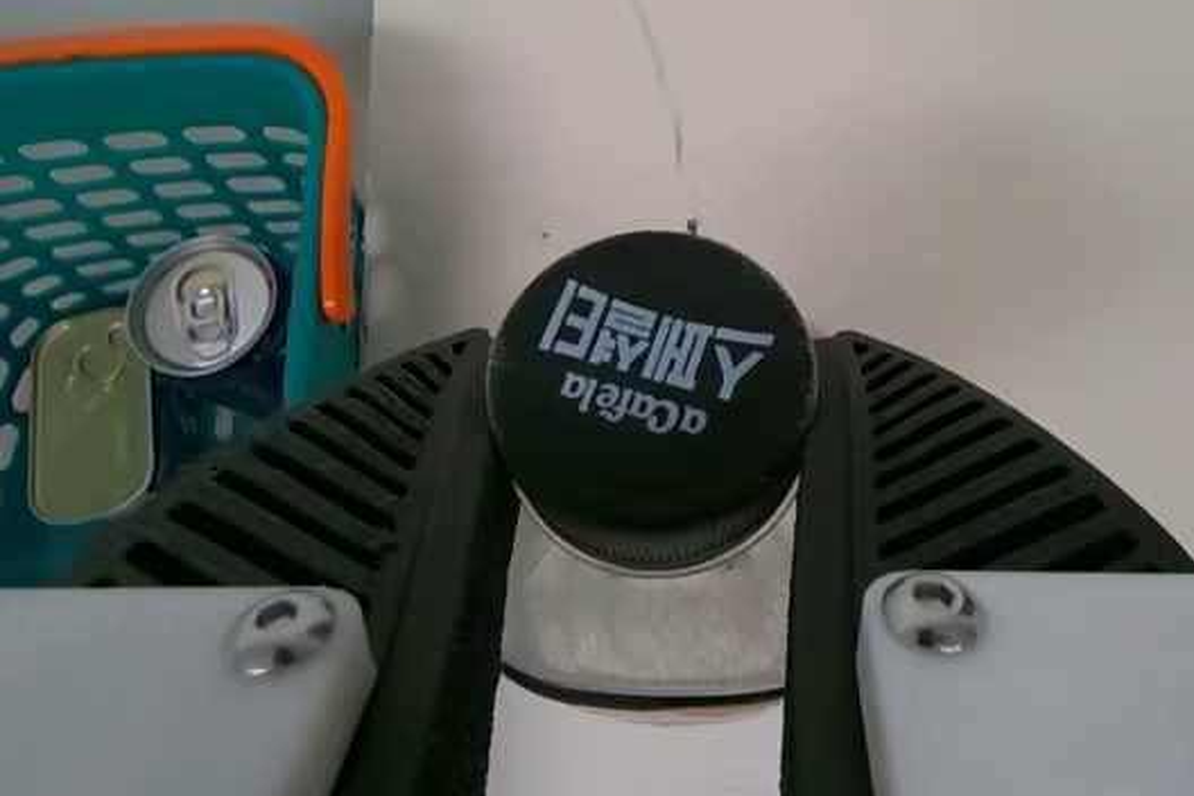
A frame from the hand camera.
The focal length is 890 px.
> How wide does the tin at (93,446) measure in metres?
0.055m
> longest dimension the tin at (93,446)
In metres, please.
0.100m
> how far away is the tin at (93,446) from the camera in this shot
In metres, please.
0.405m
